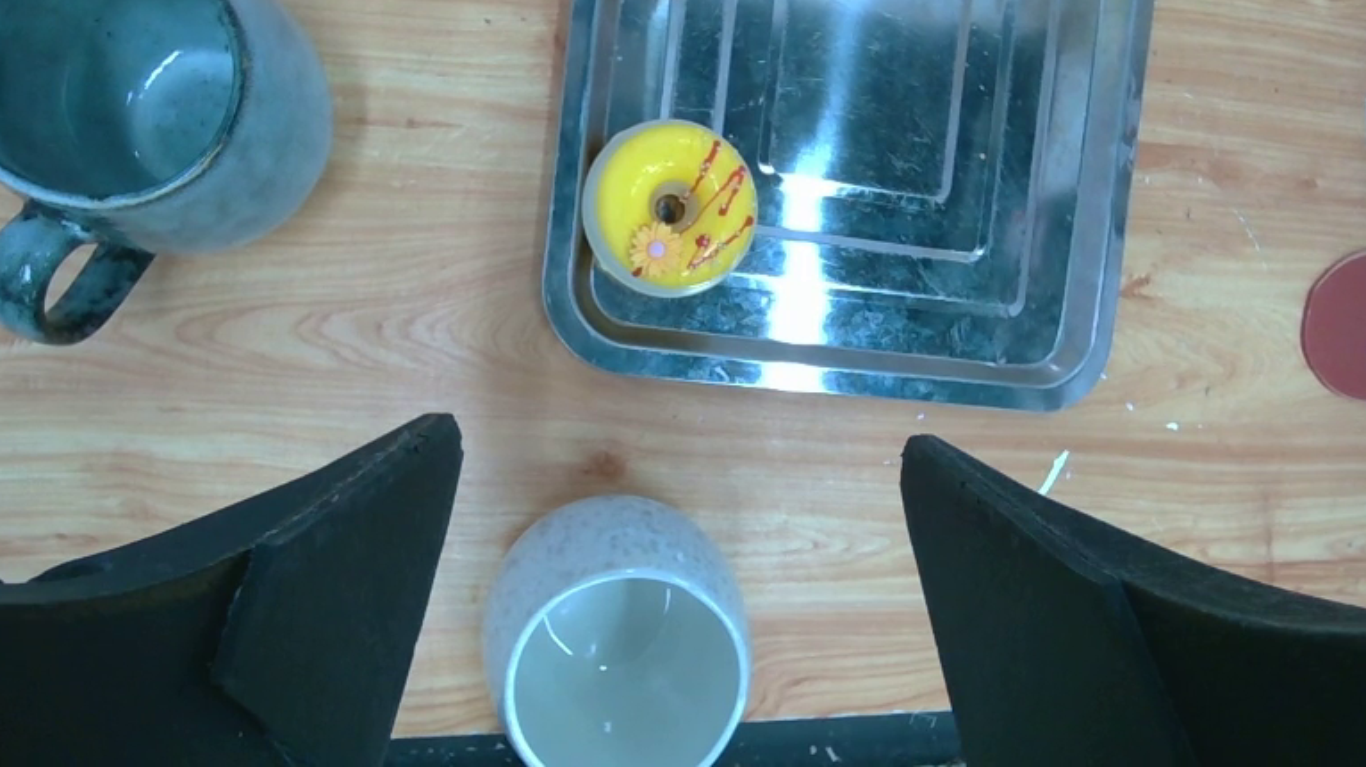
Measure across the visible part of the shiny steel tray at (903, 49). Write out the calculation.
Actual size ≈ 25.8 cm
Edge pixels: (562, 112), (1132, 165)
Size in the image = √((1132 - 562)² + (165 - 112)²) = 572 px
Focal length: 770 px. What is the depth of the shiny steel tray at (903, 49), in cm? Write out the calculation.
Distance = focal length · actual size / size in the image = 770 · 25.8 / 572 = 34.7 cm
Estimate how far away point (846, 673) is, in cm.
35.0
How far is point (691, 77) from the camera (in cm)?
32.2
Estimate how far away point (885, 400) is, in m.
0.347
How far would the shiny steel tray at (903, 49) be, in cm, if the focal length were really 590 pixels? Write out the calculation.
Distance = focal length · actual size / size in the image = 590 · 25.8 / 572 = 26.6 cm
